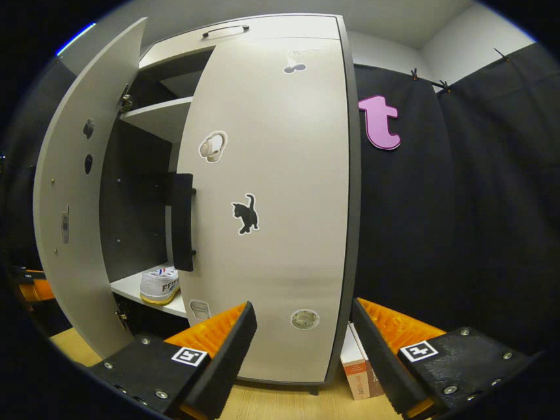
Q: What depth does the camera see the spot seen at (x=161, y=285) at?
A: 31.3 centimetres
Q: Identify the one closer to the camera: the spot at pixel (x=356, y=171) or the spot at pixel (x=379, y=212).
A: The spot at pixel (x=356, y=171)
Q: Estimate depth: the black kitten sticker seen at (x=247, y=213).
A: 27.1 centimetres
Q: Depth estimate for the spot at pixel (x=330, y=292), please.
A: 26.4 centimetres
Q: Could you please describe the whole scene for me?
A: A pale cabinet decorated with several stickers stands in the middle of the view, with a door open on the left showing shelves inside. Black fabric hangs to the right with a pink letter "t" on it, and a cardboard box sits on the floor beside the cabinet. Two black and orange gripper fingers reach in from the bottom.
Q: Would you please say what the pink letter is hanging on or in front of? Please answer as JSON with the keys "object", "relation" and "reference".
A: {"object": "pink letter", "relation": "on", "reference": "black curtain"}
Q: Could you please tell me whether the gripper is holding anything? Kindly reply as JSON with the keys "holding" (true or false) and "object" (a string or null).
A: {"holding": false, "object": null}
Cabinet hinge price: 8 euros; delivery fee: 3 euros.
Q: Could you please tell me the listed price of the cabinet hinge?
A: 8 euros
